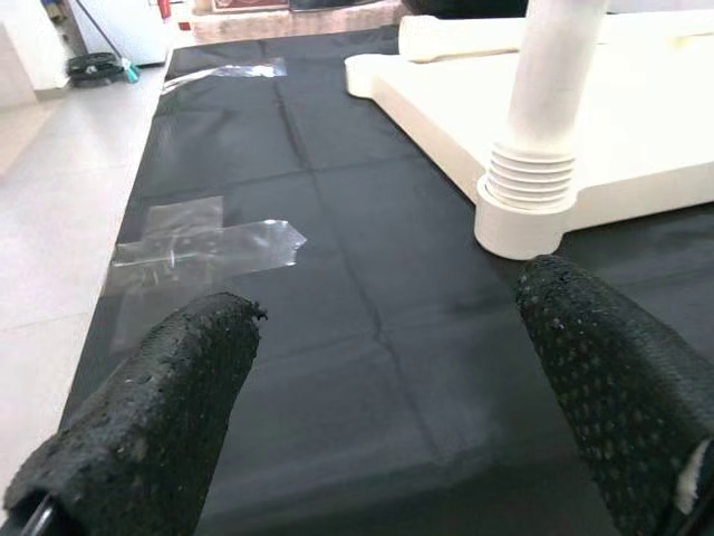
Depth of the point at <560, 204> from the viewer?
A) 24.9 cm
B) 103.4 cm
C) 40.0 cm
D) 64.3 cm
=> A) 24.9 cm
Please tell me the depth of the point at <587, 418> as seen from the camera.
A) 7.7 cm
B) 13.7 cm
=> A) 7.7 cm
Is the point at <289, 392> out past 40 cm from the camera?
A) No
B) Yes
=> A) No
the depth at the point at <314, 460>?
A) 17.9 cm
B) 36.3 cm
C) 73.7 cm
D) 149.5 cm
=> A) 17.9 cm
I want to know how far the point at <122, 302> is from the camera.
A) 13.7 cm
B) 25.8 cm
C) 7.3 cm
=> B) 25.8 cm
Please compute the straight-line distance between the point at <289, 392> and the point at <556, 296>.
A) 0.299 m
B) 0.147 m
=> B) 0.147 m
